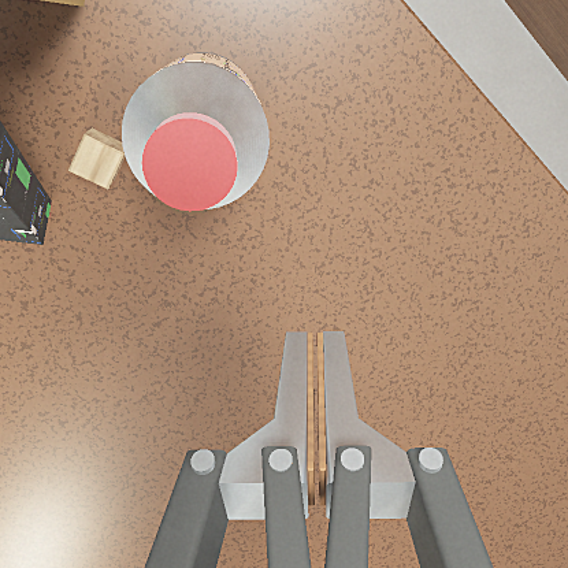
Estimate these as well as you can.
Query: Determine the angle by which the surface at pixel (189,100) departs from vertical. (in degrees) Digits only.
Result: 27
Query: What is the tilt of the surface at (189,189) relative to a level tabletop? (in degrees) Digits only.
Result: 0
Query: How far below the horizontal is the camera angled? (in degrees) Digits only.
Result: 65
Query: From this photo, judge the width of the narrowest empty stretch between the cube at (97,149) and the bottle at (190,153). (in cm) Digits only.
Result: 2.0
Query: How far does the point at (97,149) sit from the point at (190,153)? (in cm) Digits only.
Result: 14.4
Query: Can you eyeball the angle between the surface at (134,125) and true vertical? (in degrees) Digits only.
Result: 27
